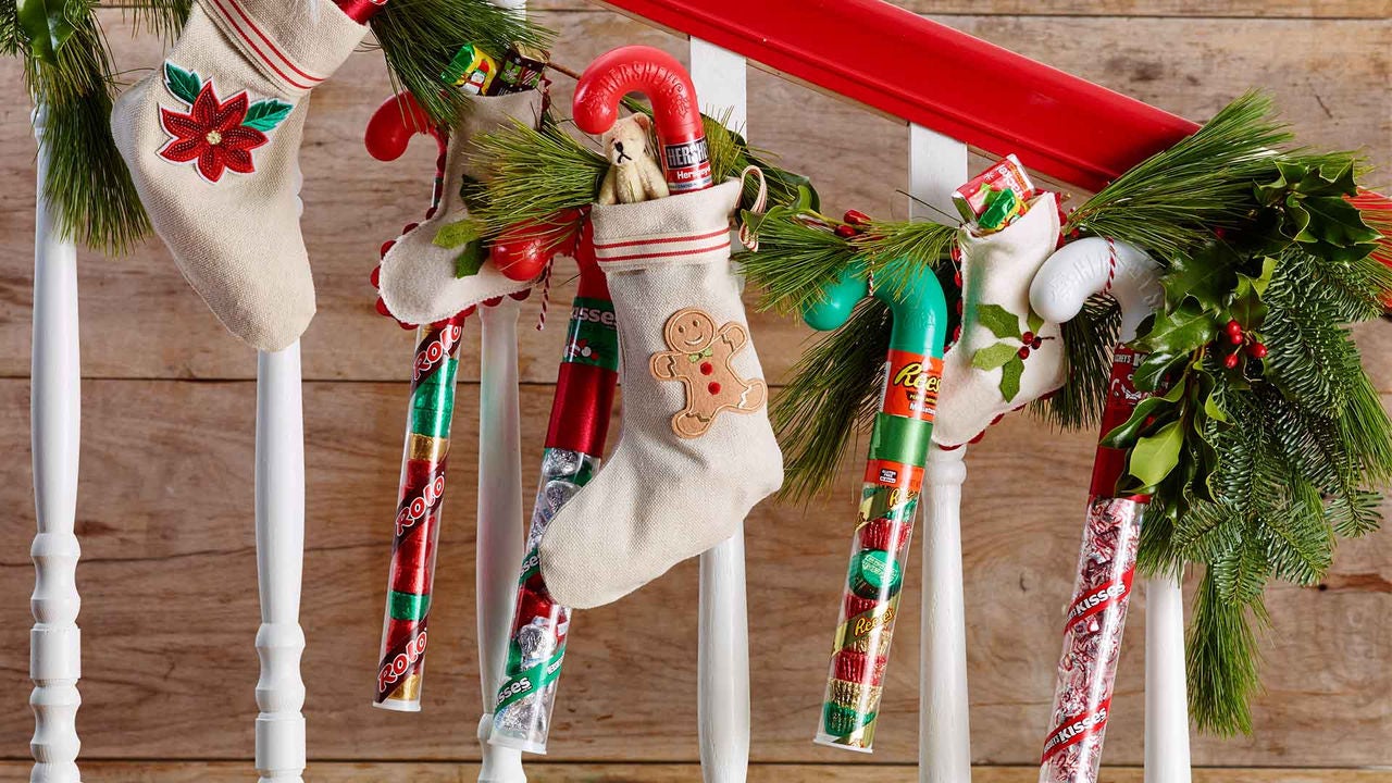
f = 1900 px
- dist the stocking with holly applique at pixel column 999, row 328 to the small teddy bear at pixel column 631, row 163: 24.1cm
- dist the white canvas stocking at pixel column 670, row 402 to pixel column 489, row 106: 21.5cm
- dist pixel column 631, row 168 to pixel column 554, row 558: 23.0cm
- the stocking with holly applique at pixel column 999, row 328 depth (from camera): 113.0cm
